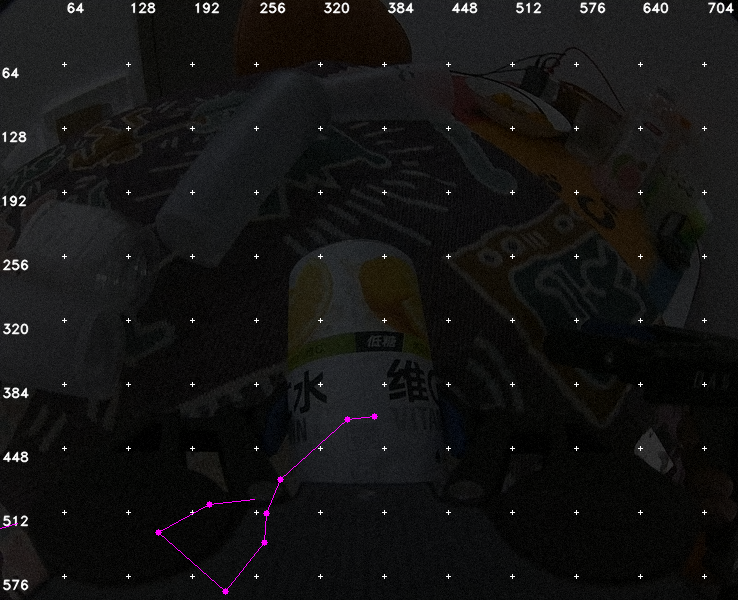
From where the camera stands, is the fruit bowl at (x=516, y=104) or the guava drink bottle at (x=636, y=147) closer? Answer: The guava drink bottle
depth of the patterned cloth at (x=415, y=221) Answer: 270 mm
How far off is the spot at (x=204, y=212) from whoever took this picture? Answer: 186 mm
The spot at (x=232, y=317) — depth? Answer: 200 mm
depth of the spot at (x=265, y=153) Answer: 228 mm
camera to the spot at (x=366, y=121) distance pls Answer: 362 mm
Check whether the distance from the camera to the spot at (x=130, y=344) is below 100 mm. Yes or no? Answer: No
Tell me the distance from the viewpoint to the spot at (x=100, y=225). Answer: 152 mm
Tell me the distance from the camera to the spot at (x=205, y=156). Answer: 199 mm
